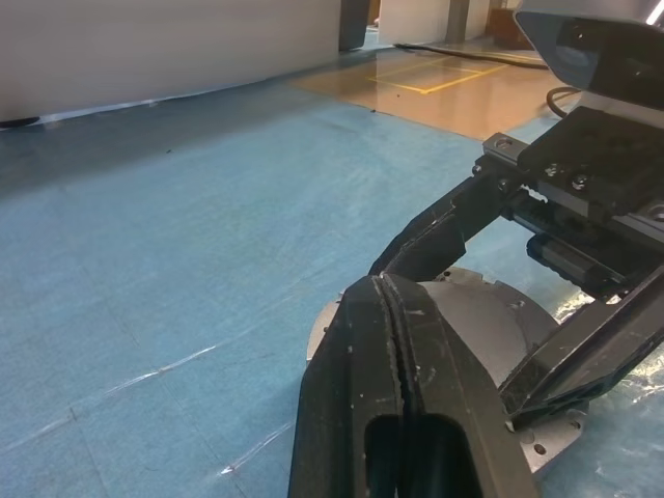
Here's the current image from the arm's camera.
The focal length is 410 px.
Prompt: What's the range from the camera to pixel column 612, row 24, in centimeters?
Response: ~10.0 centimeters.

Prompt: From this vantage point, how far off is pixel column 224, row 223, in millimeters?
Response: ~291 millimeters.

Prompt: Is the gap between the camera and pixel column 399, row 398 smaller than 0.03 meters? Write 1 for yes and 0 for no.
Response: 0

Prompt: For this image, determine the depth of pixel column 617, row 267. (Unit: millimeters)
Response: ~135 millimeters.

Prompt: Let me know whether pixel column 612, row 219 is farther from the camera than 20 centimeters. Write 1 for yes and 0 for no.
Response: 0

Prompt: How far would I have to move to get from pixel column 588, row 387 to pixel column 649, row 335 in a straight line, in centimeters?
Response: ~2.1 centimeters.

